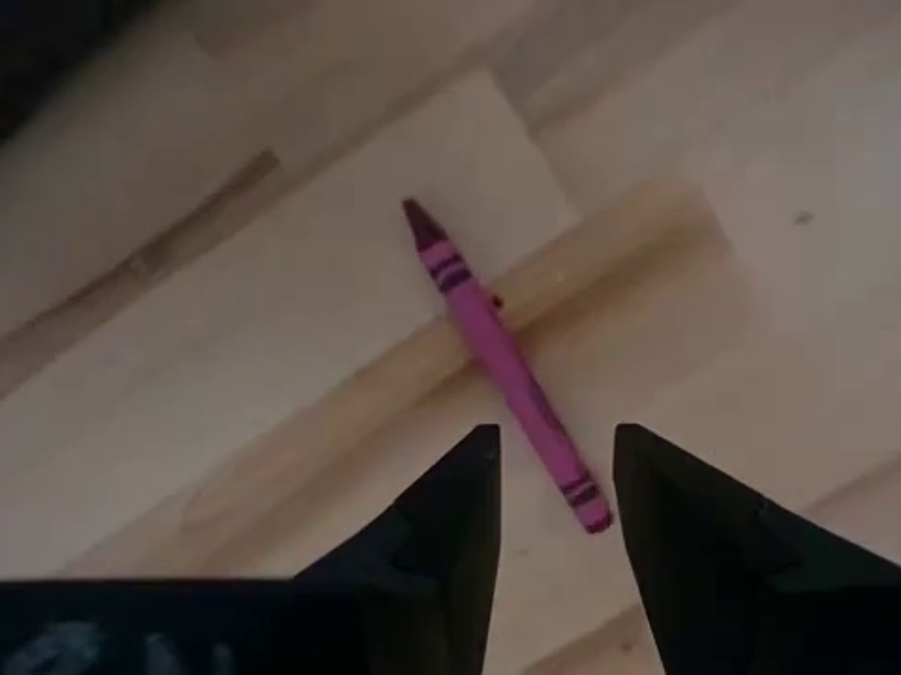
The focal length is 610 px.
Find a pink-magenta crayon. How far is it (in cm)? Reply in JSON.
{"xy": [470, 300], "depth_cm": 14.1}
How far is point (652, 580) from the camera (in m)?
0.083
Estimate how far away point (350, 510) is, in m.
0.157
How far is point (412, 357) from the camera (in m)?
0.148
